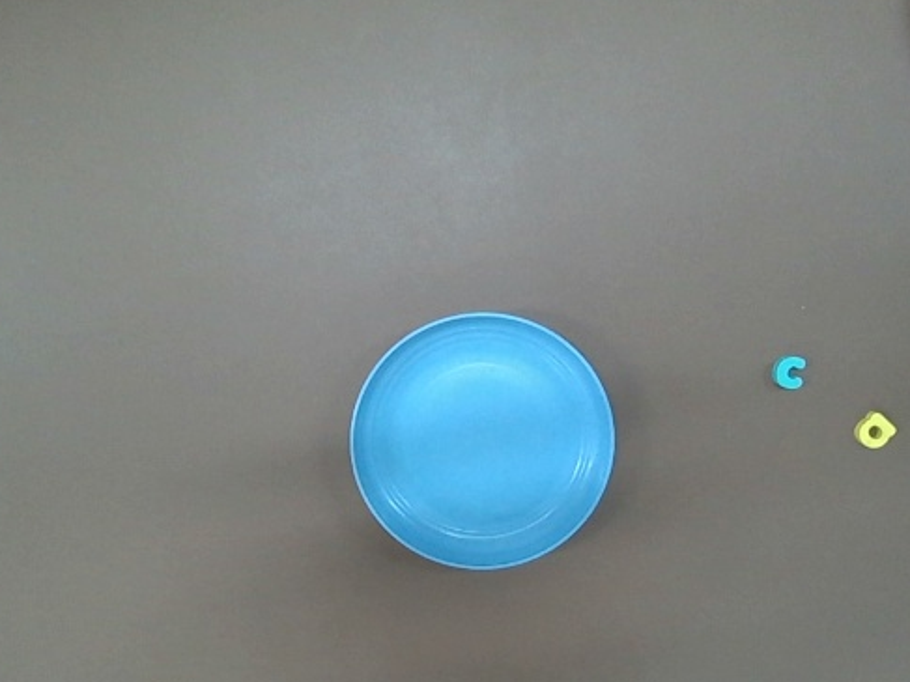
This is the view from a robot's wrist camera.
Edge to edge, how wide is the blue plate?
Answer: 19.6cm
distance from camera to the blue plate?
Answer: 55.5cm
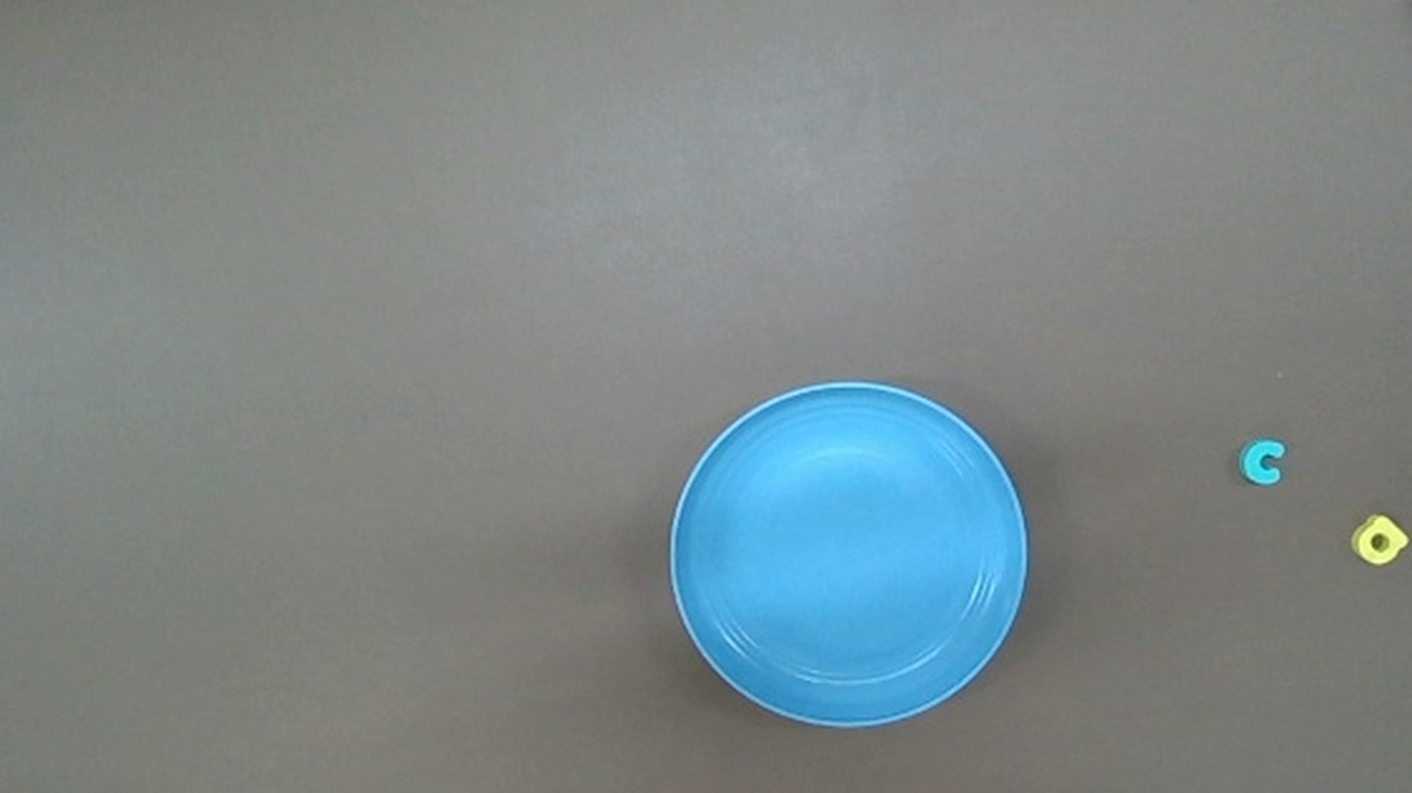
distance from camera to the blue plate?
Answer: 55.2cm
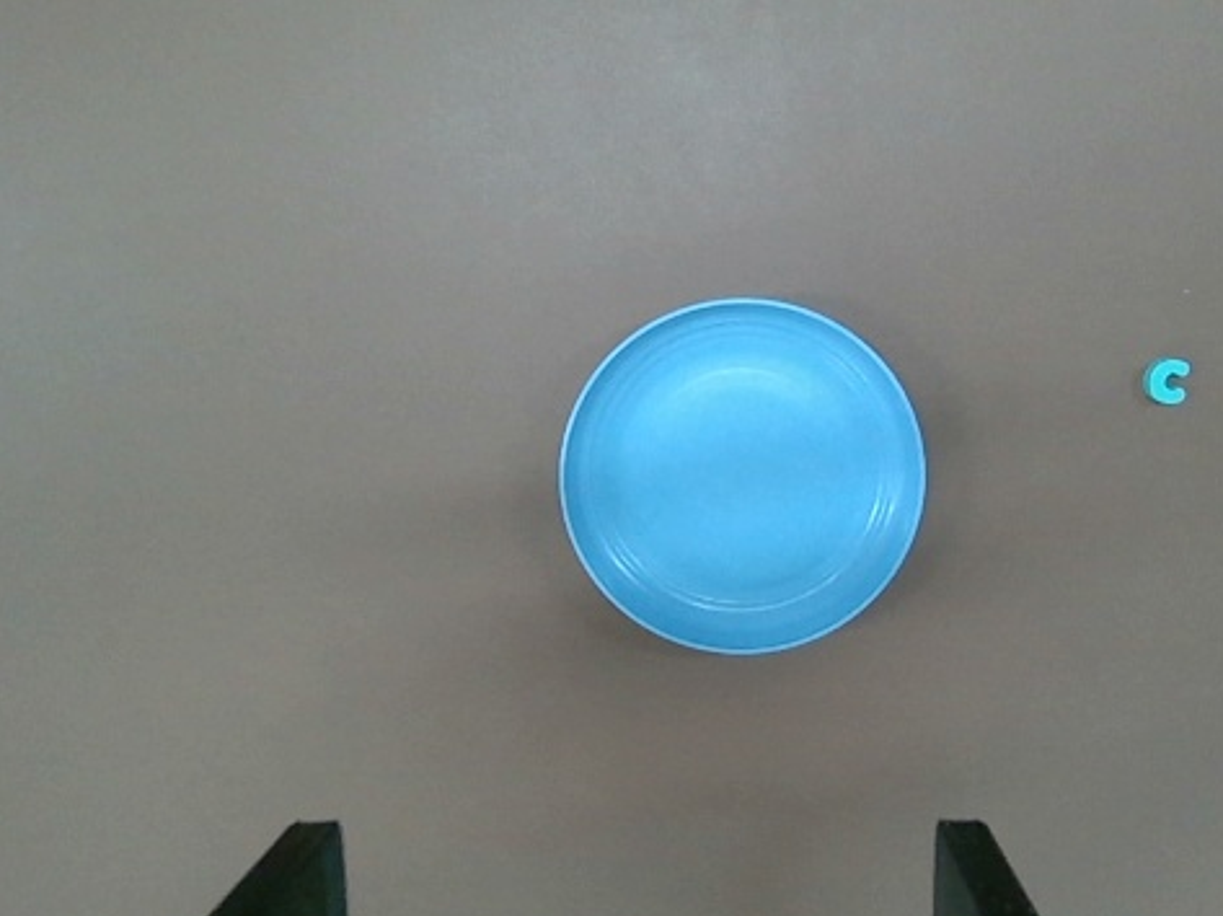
distance from camera to the blue plate?
Answer: 55.5cm
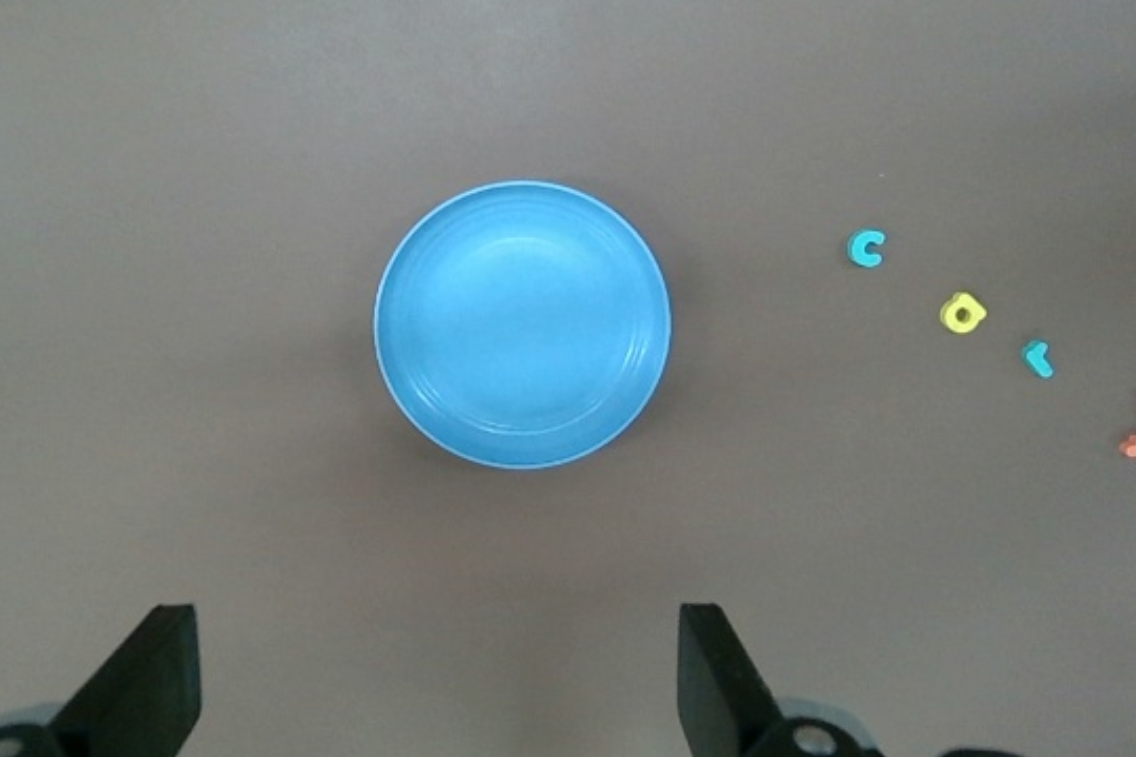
distance from camera to the blue plate?
Answer: 55.7cm
